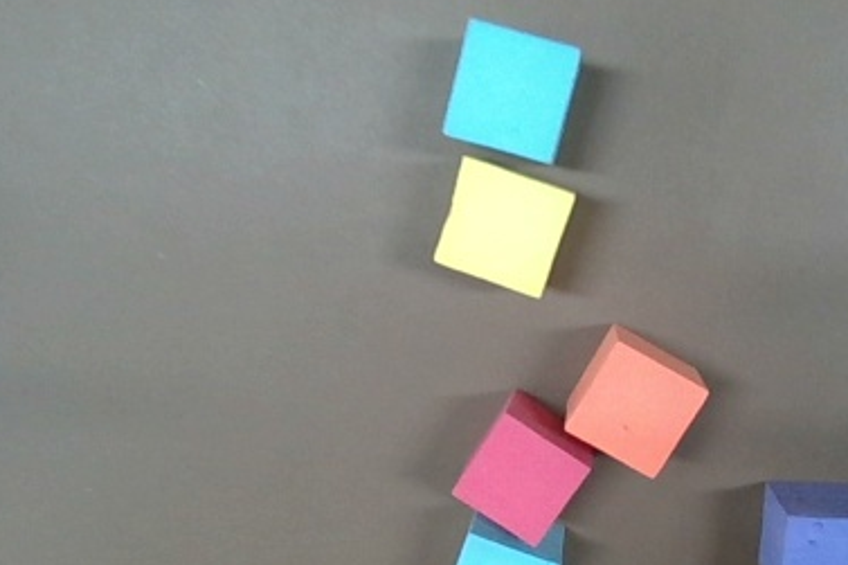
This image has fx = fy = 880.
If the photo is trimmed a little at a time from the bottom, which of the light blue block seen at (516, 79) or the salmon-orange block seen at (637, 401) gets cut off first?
the salmon-orange block
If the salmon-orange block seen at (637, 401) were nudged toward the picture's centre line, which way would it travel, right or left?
left
